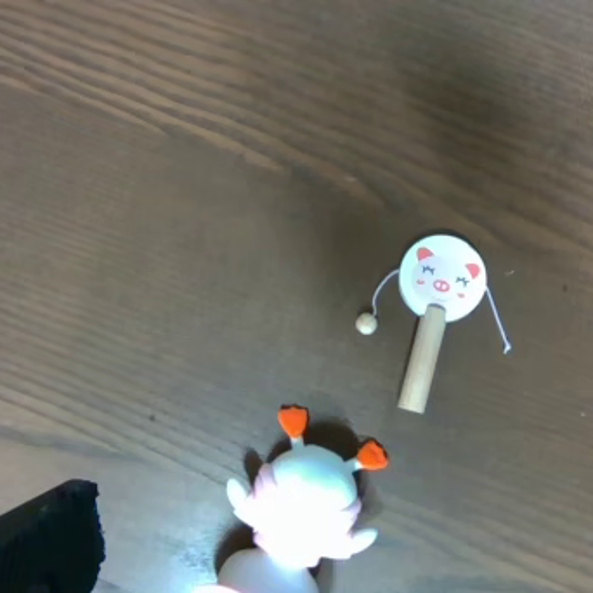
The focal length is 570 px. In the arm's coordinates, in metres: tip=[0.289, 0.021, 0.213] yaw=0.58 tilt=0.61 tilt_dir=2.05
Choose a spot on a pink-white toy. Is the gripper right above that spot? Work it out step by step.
Pink-white toy: pixel (300, 503)
Going straight down, the gripper lands at: (330, 434)
Gap right in the image ≈ -0.014 m
Gap up in the image ≈ -0.030 m
Image right, in the arm's axes = (cos(yaw), sin(yaw)) = (cos(0.58), sin(0.58)) = (0.836, 0.548)
Image up, in the arm's axes = (-sin(yaw), cos(yaw)) = (-0.548, 0.836)
Move = gap right × image right + gap up × image up = -0.014 × (0.836, 0.548) + (-0.030) × (-0.548, 0.836) = (0.005, -0.033) m
Target = tip + move = (0.289, 0.021) + (0.005, -0.033) = (0.294, -0.012) m
Distance to move = √(0.005² + (-0.033)²) = 0.033 m
Lined up (within 0.02 m)? 0.033 ≥ 0.02, so no
